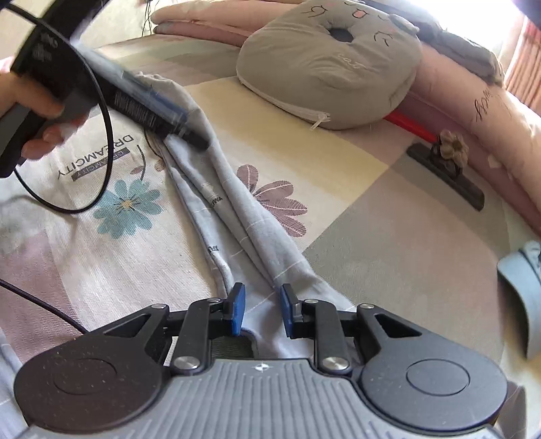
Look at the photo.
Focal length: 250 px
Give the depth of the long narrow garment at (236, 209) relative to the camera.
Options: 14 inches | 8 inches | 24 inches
8 inches

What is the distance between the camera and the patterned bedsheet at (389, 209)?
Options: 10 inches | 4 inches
10 inches

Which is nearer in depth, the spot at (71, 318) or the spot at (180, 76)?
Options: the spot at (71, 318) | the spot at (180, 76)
the spot at (71, 318)

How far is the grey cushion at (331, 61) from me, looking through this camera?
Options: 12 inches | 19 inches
12 inches

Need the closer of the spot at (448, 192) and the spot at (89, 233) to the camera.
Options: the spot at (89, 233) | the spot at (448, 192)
the spot at (89, 233)

